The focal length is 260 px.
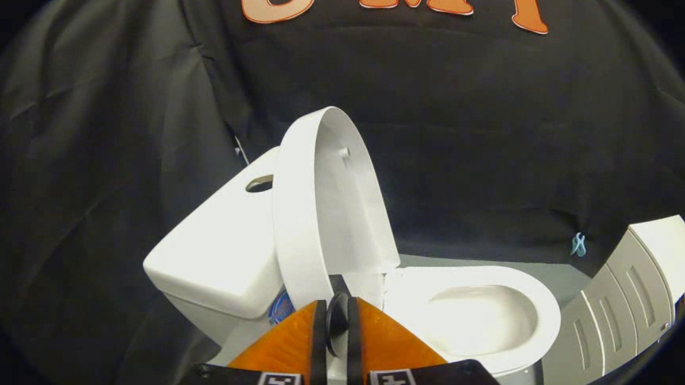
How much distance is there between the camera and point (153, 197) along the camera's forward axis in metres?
0.728

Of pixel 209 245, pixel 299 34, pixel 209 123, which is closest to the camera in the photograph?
pixel 209 245

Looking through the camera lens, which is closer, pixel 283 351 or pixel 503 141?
pixel 283 351

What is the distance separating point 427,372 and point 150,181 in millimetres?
951

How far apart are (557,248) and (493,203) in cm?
54.3

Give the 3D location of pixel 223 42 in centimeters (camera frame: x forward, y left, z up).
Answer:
(85.7, 50.3, 74.8)

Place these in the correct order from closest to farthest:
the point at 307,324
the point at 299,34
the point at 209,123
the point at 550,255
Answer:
1. the point at 307,324
2. the point at 299,34
3. the point at 209,123
4. the point at 550,255

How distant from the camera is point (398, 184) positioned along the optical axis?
3.524ft

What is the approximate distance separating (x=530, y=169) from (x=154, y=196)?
1428 mm

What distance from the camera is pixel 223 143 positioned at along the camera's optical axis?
0.953 m

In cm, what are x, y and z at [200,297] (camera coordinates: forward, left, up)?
(18.1, 12.2, -10.2)

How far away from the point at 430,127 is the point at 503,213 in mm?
562

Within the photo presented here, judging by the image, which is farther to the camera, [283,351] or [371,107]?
[371,107]

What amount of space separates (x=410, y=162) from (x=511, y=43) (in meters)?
0.698

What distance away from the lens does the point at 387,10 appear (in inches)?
26.37

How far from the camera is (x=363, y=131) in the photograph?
0.978m

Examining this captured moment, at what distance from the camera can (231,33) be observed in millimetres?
829

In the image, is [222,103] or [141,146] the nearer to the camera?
[141,146]

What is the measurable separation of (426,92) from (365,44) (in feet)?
0.949

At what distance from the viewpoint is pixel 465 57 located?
27.96 inches

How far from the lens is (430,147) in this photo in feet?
3.086

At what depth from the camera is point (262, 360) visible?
0.079m

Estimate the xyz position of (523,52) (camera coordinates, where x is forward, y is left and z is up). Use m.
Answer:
(0.626, -0.656, 0.590)
